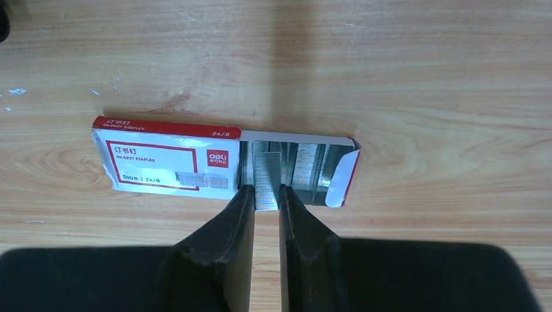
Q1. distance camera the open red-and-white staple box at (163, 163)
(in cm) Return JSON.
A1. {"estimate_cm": 14.3}

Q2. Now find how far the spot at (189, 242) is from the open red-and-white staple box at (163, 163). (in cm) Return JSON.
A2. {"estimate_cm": 7.3}

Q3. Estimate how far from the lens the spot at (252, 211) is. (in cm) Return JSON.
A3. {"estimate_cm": 13.4}

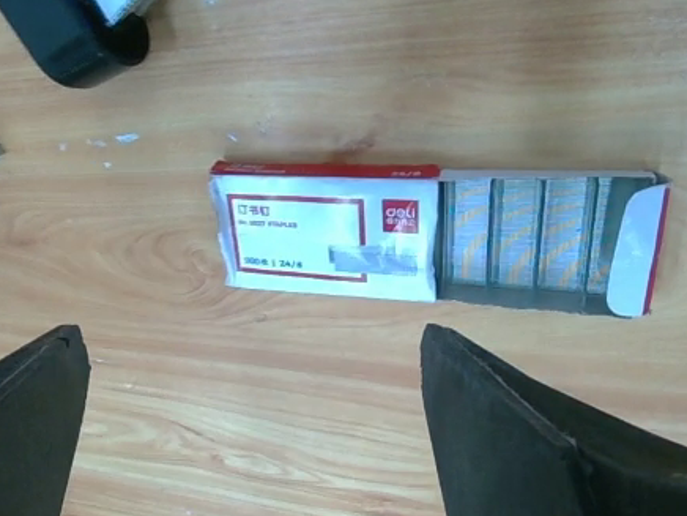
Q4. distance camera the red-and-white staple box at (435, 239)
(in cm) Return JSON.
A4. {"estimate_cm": 19.7}

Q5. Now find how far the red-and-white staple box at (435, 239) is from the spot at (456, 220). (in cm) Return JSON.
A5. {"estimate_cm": 0.8}

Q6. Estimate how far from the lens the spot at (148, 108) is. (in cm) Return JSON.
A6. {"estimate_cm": 21.0}

